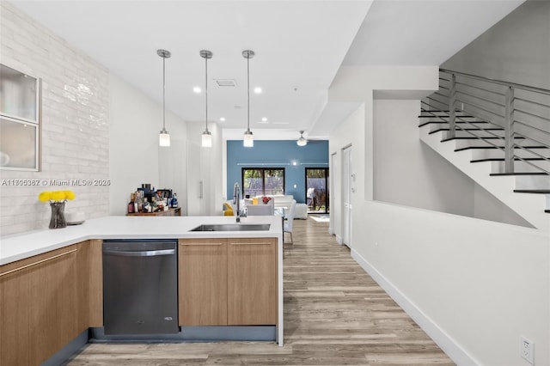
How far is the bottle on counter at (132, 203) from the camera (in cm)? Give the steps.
Edges: (132, 192), (131, 213)
Physical size ≈ 28.9 cm
Apparent size = √((132 - 131)² + (213 - 192)²) = 21 px
Focal length ≈ 270 px
Depth = focal length · physical size / apparent size = 270 · 28.9 / 21 = 371.6 cm
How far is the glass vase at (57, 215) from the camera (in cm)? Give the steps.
Edges: (56, 201), (57, 228)
Physical size ≈ 24.3 cm
Apparent size = √((57 - 56)² + (228 - 201)²) = 27 px
Depth = focal length · physical size / apparent size = 270 · 24.3 / 27 = 243.0 cm
